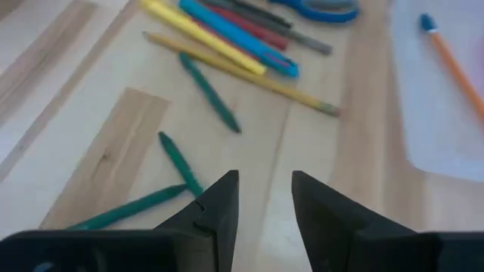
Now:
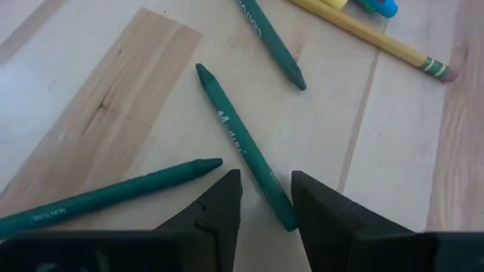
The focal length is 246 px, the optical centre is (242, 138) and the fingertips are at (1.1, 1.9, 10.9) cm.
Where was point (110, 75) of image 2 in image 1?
[108, 136]
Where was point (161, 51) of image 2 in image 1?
[141, 116]
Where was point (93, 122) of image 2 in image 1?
[100, 167]
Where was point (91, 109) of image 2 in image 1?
[97, 159]
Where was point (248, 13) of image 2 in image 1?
[199, 85]
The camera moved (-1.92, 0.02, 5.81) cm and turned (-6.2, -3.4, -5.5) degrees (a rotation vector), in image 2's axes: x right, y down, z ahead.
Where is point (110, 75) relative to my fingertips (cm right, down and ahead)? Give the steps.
Same point in image 1: (108, 136)
Lens distortion: small
Corrected for the turn = (108, 136) rotated by (6.2, 3.4, 5.5) degrees = (127, 98)
Shift in y = 98 - 75 = 23 px
Pixels from centre = 98 - 138 = -40 px
Depth = (focal length * move down - pixels from centre * move ahead) / shift = (246 * 0.02 - (-40) * 5.81) / 23 = (4.92 - (-232.4)) / 23 = 237.32 / 23 = 10.3 cm
Right of the camera = (x - centre x) * depth / focal length = (110 - 242) * 10.3 / 246 = -5.5 cm
Down from the camera = (y - centre y) * depth / focal length = (75 - 138) * 10.3 / 246 = -2.6 cm
From the fingertips = (right, down, depth) - fingertips = (-5.5, -2.6, 10.3) - (1.1, 1.9, 10.9) = (-6.6, -4.5, -0.6) cm
Between the fingers? no
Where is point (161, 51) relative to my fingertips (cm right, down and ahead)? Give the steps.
Same point in image 1: (141, 116)
Lens distortion: small
Corrected for the turn = (141, 116) rotated by (6.2, 3.4, 5.5) degrees = (160, 81)
Shift in y = 81 - 51 = 30 px
Pixels from centre = 81 - 138 = -57 px
Depth = (focal length * move down - pixels from centre * move ahead) / shift = (246 * 0.02 - (-57) * 5.81) / 30 = (4.92 - (-331.17)) / 30 = 336.09 / 30 = 11.2 cm
Right of the camera = (x - centre x) * depth / focal length = (161 - 242) * 11.2 / 246 = -3.7 cm
Down from the camera = (y - centre y) * depth / focal length = (51 - 138) * 11.2 / 246 = -4.0 cm
From the fingertips = (right, down, depth) - fingertips = (-3.7, -4.0, 11.2) - (1.1, 1.9, 10.9) = (-4.8, -5.9, 0.3) cm
Between the fingers? no
